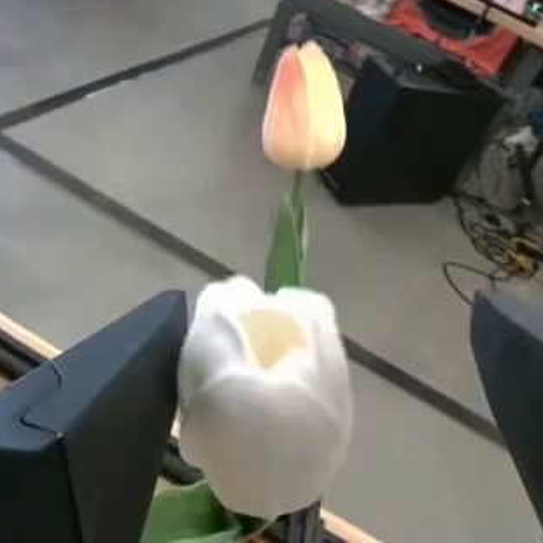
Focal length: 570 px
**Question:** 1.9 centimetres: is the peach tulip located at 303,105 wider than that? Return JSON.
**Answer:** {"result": true}

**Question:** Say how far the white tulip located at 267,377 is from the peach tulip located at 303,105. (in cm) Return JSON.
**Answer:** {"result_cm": 13.9}

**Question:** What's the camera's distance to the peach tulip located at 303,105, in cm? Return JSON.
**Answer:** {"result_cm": 21.4}

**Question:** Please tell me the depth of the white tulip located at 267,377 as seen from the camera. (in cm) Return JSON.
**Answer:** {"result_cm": 9.5}

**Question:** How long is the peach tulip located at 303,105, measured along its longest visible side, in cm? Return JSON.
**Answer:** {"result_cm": 4.8}

